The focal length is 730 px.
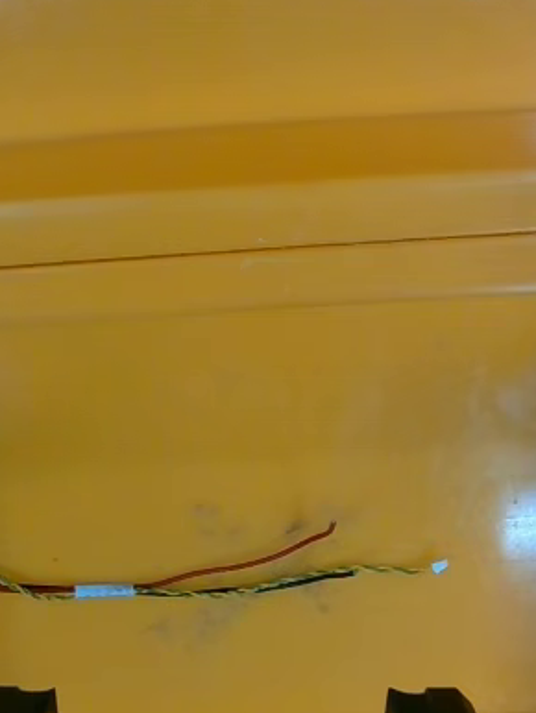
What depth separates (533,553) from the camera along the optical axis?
296mm

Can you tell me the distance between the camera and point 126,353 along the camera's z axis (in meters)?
0.248

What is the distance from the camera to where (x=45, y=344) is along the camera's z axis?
244mm

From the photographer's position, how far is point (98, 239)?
16.5 centimetres

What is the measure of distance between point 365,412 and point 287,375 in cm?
3.2

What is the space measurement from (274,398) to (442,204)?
0.110m

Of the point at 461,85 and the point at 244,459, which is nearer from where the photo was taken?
the point at 461,85

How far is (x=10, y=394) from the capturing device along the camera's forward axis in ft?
0.823

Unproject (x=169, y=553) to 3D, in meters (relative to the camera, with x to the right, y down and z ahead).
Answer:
(-0.039, 0.077, 0.284)

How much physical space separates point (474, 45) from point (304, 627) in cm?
22.6

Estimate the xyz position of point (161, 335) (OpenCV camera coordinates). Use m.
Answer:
(-0.036, -0.007, 0.246)

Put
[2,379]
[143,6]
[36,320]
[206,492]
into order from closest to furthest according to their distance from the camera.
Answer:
1. [36,320]
2. [143,6]
3. [2,379]
4. [206,492]

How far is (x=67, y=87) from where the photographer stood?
8.27 inches

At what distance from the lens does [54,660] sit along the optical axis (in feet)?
0.996

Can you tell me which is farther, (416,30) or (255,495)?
(255,495)

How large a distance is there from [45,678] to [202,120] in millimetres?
240

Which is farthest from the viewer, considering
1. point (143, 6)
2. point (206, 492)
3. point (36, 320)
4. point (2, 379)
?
point (206, 492)

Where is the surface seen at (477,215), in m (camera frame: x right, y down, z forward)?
(0.048, -0.032, 0.170)

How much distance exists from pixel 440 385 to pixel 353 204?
11.3cm

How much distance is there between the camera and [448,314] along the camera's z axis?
25.1cm

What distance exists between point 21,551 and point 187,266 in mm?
165

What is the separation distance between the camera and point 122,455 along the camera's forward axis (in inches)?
10.40

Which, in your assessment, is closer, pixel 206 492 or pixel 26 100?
pixel 26 100
